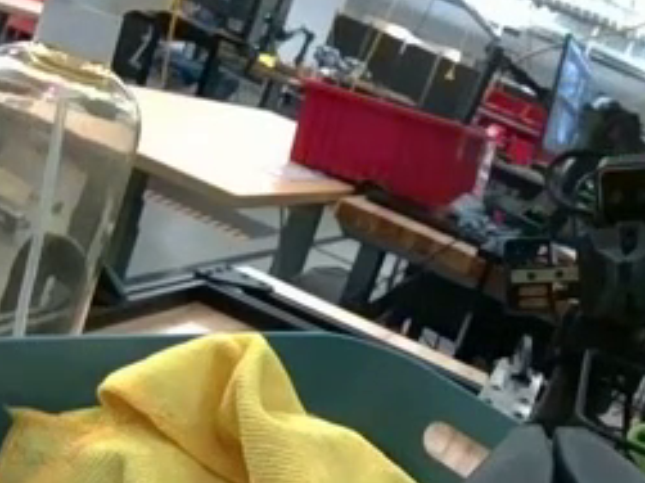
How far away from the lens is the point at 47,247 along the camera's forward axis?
398 millimetres

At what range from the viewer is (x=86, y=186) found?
0.402 m

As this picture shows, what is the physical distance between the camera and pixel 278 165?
6.942 ft

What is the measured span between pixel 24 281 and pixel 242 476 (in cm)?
15.4

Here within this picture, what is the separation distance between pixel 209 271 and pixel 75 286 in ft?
1.565

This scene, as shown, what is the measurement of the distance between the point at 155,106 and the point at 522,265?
188.0 centimetres

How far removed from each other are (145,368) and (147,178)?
4.506 ft

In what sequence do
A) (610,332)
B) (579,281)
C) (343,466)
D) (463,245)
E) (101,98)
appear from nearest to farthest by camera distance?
1. (343,466)
2. (101,98)
3. (579,281)
4. (610,332)
5. (463,245)

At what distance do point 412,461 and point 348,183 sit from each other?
1.800 m

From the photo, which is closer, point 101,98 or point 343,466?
point 343,466

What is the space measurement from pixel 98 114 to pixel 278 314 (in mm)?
458

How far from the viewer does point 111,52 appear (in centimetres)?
41.0

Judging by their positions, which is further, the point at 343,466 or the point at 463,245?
the point at 463,245

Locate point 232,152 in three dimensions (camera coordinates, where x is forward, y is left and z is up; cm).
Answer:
(201.8, 19.5, 19.9)

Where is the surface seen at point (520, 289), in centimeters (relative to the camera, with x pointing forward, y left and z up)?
(59.3, -14.4, -3.4)

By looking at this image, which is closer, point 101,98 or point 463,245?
point 101,98

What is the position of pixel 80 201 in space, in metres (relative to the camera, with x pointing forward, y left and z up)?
(0.405, 0.106, 0.017)

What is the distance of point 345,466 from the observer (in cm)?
30.8

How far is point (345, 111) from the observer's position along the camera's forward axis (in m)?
2.263

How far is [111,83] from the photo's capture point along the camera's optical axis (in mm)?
414

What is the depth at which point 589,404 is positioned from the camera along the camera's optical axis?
2.332 ft

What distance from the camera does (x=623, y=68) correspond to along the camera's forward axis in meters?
5.250

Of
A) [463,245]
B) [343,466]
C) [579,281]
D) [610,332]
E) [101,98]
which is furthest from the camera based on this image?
[463,245]
